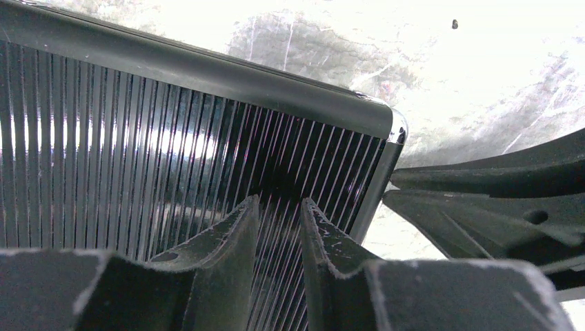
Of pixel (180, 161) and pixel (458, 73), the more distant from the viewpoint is pixel (458, 73).
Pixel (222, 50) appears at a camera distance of 18.4 centimeters.
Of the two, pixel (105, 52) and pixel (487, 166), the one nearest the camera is pixel (105, 52).
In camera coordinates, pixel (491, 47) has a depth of 20.3 centimeters.
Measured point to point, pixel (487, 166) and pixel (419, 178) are 3.9 centimeters apart.
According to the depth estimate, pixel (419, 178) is 20.0 centimeters from the camera.
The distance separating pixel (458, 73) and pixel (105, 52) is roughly 21.3 centimeters.
